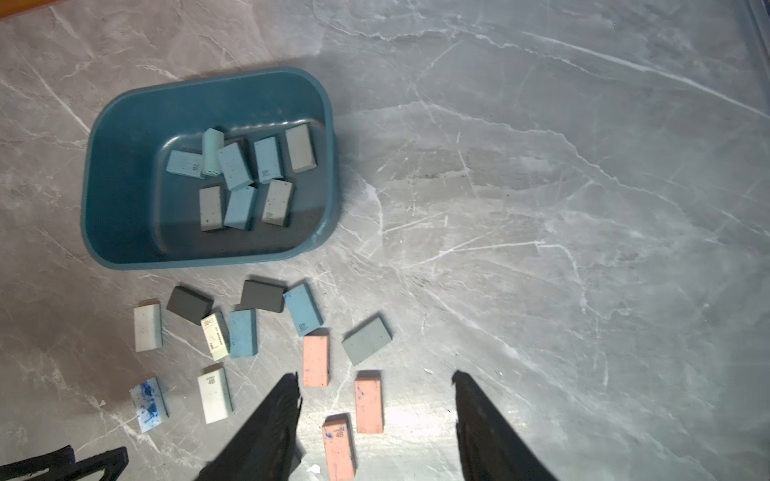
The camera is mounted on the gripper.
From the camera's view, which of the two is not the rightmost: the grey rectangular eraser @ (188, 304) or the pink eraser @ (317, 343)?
The grey rectangular eraser.

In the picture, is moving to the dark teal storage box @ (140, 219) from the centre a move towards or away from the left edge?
Towards.

